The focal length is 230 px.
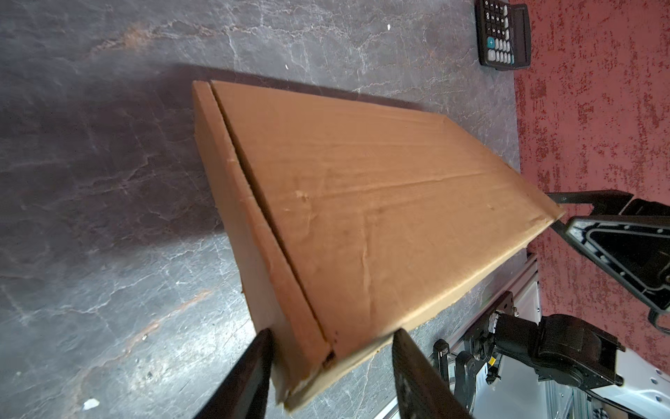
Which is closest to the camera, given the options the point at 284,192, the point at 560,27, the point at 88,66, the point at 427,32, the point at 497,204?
the point at 284,192

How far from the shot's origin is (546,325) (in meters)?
0.375

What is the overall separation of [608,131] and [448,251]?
26.37 inches

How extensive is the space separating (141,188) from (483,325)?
0.519m

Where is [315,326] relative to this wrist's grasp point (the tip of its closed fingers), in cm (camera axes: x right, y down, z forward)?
(-0.5, -1.5, -1.8)

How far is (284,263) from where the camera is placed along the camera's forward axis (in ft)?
0.280

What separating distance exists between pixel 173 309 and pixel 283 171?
0.426 feet

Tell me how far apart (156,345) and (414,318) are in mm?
169

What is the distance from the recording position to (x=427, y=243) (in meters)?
0.123

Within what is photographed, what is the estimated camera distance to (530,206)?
0.673 ft

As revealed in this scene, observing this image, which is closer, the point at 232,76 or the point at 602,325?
the point at 232,76

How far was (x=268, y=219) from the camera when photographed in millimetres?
97

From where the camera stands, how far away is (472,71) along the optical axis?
0.438m

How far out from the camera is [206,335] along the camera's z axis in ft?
0.574

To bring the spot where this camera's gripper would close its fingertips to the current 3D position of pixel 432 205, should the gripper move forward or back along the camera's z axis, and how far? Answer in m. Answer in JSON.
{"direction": "forward", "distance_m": 0.053}

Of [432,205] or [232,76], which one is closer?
[432,205]

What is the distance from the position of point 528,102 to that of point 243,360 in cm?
79.6

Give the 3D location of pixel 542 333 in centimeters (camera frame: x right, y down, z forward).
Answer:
(33.1, 18.5, 37.0)

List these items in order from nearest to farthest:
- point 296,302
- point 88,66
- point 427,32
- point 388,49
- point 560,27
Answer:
point 296,302, point 88,66, point 388,49, point 427,32, point 560,27

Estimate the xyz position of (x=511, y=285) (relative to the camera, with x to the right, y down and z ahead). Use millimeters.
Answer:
(406, 165, 533)

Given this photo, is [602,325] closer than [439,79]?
No

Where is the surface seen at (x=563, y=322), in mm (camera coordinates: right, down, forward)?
(355, 164, 360)

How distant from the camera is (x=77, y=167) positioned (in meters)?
0.138

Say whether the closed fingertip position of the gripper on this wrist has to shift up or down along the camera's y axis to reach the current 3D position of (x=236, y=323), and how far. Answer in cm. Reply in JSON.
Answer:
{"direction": "down", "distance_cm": 3.5}

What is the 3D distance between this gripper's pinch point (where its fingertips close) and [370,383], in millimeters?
230

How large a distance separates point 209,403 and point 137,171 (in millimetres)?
150

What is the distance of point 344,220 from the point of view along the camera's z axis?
110mm
